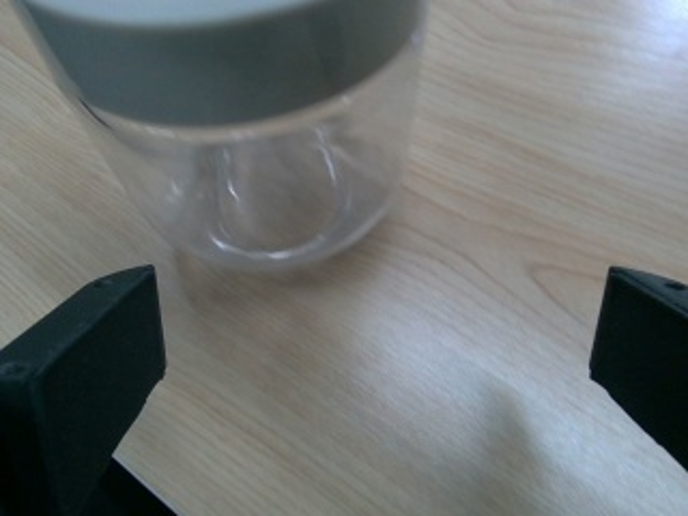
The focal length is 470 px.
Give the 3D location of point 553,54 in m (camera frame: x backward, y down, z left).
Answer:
(-0.188, -0.081, -0.084)

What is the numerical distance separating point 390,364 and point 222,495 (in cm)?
5.3

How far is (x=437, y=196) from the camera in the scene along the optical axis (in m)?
0.155

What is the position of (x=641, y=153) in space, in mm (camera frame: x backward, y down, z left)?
(-161, -36, -102)

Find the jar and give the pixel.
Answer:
[254,151]

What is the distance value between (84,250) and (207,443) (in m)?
0.076

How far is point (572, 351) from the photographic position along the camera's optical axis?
0.128 meters

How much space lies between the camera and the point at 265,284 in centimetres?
14.0

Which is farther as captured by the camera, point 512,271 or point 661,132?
point 661,132

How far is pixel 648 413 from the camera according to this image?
0.080m

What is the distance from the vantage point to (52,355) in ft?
0.195

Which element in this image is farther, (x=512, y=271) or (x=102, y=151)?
(x=102, y=151)

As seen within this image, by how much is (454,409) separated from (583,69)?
144mm

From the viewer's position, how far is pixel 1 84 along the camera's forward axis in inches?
7.42

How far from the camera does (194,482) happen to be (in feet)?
0.374

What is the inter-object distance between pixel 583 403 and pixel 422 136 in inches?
3.90

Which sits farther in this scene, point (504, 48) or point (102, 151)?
point (504, 48)

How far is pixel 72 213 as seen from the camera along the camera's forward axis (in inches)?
6.11
